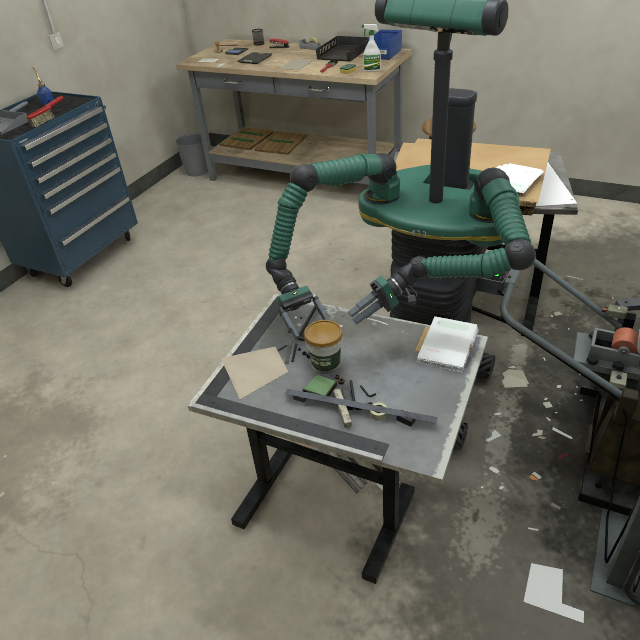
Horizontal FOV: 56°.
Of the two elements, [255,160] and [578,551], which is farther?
[255,160]

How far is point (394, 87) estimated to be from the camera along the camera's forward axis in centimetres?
421.8

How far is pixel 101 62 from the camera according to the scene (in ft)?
13.399

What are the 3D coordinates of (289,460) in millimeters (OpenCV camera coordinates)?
(-130, 600, 2591)

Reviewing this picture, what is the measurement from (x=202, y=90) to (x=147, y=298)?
2.299 meters

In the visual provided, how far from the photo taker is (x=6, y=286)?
3802mm

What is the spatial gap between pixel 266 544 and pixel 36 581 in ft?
2.802

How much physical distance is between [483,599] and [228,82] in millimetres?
3506

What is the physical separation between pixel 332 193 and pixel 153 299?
161.8 cm

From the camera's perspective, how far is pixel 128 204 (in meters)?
3.958

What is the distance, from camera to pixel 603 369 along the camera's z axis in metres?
2.340

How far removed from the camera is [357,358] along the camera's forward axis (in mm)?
2026

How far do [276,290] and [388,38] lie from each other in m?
1.931

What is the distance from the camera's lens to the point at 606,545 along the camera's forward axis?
2169 mm

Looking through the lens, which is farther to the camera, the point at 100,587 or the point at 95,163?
the point at 95,163

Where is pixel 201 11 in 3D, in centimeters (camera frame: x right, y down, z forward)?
(-90.3, -235.2, 462.8)

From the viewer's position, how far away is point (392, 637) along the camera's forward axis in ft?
6.540

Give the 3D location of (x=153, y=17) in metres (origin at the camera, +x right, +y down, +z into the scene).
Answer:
(-1.212, -2.202, 4.419)

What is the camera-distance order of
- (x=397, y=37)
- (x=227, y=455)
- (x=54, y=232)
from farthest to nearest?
1. (x=397, y=37)
2. (x=54, y=232)
3. (x=227, y=455)

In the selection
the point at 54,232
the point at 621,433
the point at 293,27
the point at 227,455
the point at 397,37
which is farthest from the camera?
the point at 293,27

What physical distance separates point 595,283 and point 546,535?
66.58 inches

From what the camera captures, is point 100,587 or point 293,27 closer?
point 100,587

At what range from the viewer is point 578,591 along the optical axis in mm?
2067
